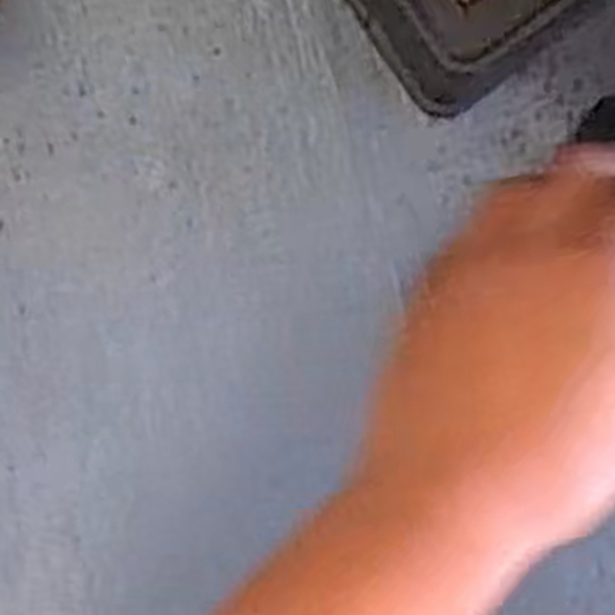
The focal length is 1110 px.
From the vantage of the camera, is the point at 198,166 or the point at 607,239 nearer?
the point at 607,239

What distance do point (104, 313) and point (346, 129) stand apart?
12.4 cm

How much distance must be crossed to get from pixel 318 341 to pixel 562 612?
149mm

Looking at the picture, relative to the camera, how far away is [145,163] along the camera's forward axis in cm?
45.1

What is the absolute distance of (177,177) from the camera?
0.452m

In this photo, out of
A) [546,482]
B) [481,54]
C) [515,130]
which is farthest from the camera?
[515,130]

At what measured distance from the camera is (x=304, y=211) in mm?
454

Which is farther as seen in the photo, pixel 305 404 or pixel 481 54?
pixel 305 404

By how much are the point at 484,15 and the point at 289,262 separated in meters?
0.122

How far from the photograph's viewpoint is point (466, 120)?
448 millimetres

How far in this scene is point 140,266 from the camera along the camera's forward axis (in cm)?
45.1

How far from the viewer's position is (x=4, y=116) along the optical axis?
450mm

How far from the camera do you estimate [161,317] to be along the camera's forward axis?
0.452m

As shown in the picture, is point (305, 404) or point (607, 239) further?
point (305, 404)

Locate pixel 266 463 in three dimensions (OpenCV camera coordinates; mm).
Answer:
(-17, 64, 451)

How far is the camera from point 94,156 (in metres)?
0.449

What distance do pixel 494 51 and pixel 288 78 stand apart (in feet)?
0.284

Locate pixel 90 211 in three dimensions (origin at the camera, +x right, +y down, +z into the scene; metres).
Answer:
(-0.089, -0.039, 0.450)

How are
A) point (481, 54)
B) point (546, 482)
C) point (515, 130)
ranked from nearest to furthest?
point (546, 482) < point (481, 54) < point (515, 130)

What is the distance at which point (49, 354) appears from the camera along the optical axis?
45.3 centimetres

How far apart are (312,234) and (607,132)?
0.122 meters

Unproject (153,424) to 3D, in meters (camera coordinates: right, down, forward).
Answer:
(-0.064, 0.048, 0.452)

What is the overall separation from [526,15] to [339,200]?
0.332 feet
